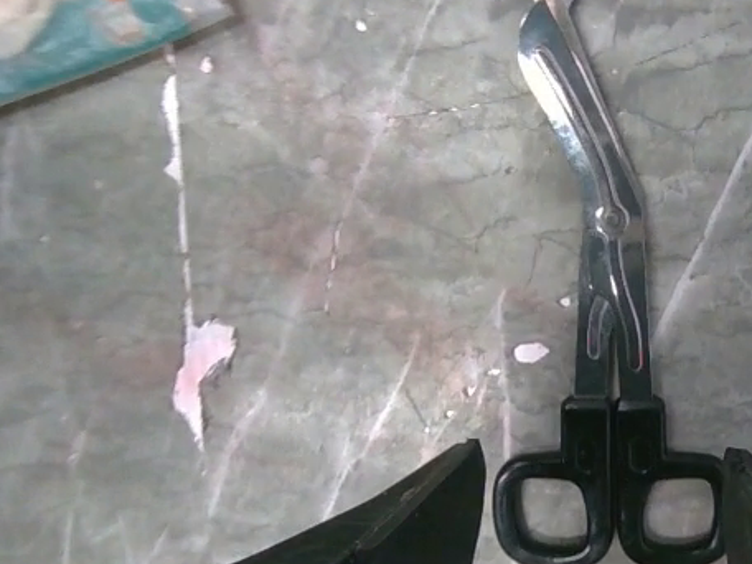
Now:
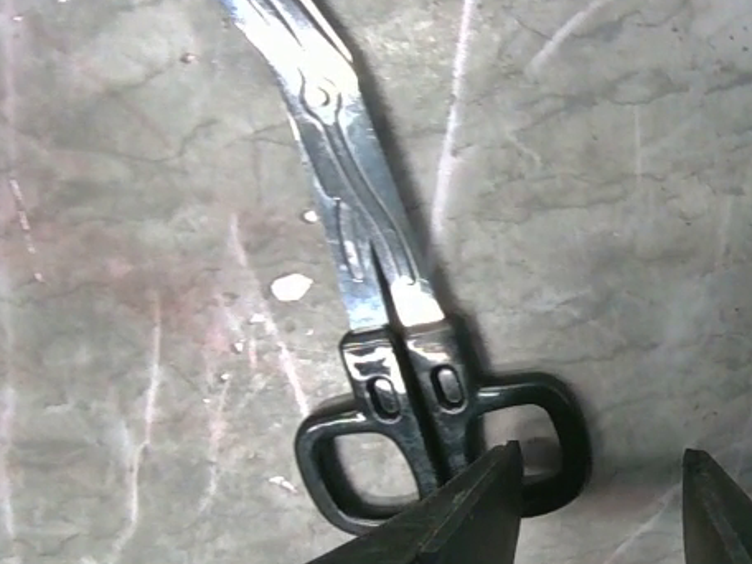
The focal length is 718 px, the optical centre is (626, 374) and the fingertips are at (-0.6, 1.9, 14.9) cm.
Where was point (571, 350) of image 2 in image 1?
[739, 441]
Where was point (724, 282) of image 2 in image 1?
out of view
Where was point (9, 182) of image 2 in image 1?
[333, 231]
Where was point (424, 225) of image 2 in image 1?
[652, 324]
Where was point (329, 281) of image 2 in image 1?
[563, 353]
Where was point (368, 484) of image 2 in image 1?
[538, 523]
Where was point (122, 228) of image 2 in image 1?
[410, 282]
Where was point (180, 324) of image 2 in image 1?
[428, 364]
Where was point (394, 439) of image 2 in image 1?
[582, 488]
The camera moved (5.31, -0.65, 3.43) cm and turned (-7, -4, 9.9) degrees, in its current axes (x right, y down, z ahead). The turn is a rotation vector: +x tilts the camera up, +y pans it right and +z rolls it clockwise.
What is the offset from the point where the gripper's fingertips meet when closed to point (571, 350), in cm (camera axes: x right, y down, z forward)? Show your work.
Same point in image 1: (739, 441)
Lens distortion: small
Without the rotation = (739, 441) rotated by (7, 4, -9.9) degrees = (793, 329)
Disparity in x = 793 - 571 = 222 px
Pixels from centre = 793 - 626 = 167 px
Depth = (focal length · move right - pixels from centre · move ahead) / disparity = (718 · 5.31 - 167 · 3.43) / 222 = (3812.58 - 572.81) / 222 = 3239.77 / 222 = 14.6 cm
Right of the camera = (x - centre x) · depth / focal length = (571 - 626) · 14.6 / 718 = -1.1 cm
Down from the camera = (y - centre y) · depth / focal length = (350 - 374) · 14.6 / 718 = -0.5 cm
Offset = (right, down, depth) - fingertips = (-1.1, -0.5, 14.6) - (-0.6, 1.9, 14.9) = (-0.5, -2.4, -0.3) cm
Between the fingers? no
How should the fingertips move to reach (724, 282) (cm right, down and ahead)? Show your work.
Same point in image 1: out of view, so can't triangulate
Estimated depth ≈ 14.0 cm
Right of the camera = (x - centre x) · depth / focal length = (724 - 626) · 14.0 / 718 = 1.9 cm
Down from the camera = (y - centre y) · depth / focal length = (282 - 374) · 14.0 / 718 = -1.8 cm
Offset = (right, down, depth) - fingertips = (1.9, -1.8, 14.0) - (-0.6, 1.9, 14.9) = (2.5, -3.7, -0.9) cm
Between the fingers? no
